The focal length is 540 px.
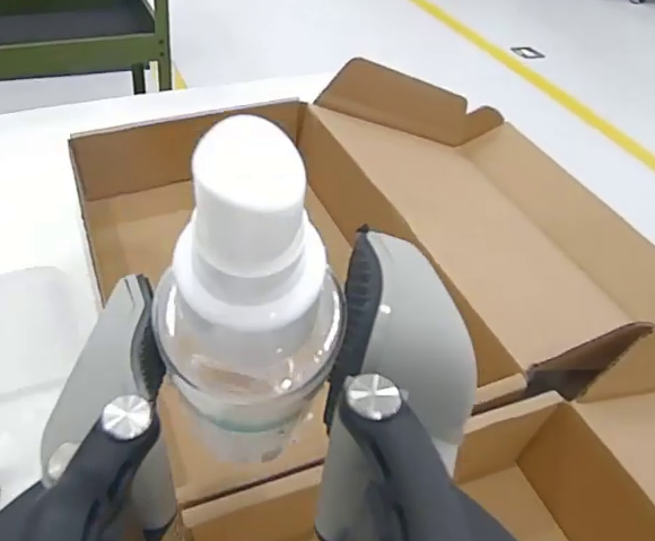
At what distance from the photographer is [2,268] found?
40.6 cm

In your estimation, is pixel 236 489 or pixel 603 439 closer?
pixel 236 489

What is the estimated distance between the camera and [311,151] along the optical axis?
497mm

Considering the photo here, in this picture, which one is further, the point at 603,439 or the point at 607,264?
the point at 607,264

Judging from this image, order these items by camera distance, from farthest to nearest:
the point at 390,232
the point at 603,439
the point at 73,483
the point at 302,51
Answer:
1. the point at 302,51
2. the point at 390,232
3. the point at 603,439
4. the point at 73,483

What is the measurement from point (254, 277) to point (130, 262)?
36.3 centimetres

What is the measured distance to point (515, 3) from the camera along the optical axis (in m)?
2.712

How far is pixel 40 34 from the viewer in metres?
1.104

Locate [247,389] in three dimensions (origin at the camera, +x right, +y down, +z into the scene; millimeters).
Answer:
(-16, 23, 103)

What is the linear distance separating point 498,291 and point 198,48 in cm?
194.6

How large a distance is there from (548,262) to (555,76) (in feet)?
6.494

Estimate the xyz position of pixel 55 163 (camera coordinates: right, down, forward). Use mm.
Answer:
(-267, -105, 504)

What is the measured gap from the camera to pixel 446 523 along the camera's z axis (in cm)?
7.2

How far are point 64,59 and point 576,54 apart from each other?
2.093 meters

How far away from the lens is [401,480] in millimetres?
78

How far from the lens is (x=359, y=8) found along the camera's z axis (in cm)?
244.5

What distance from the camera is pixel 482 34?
2381 mm
